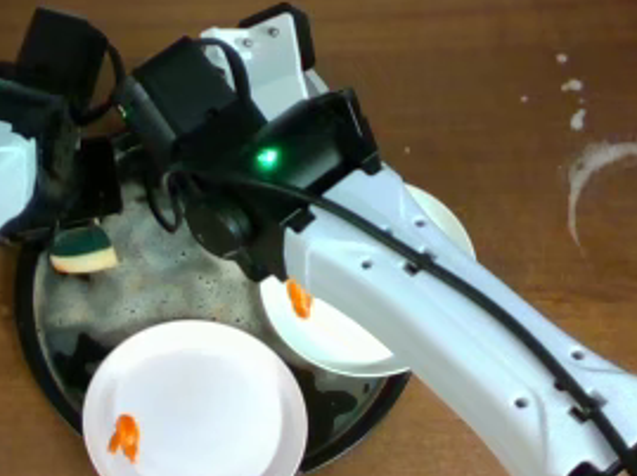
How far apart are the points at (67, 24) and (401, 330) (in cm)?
34.8
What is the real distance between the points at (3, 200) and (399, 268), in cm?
24.3
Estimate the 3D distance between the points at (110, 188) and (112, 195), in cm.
0.6
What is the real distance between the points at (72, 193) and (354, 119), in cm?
22.8
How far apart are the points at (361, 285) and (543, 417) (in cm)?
10.2
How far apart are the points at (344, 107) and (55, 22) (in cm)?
20.7
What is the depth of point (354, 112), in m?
0.674
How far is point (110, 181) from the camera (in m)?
0.841
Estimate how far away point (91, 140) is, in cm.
84.8
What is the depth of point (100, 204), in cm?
83.8
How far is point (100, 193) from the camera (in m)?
0.840
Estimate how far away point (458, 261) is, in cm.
50.1
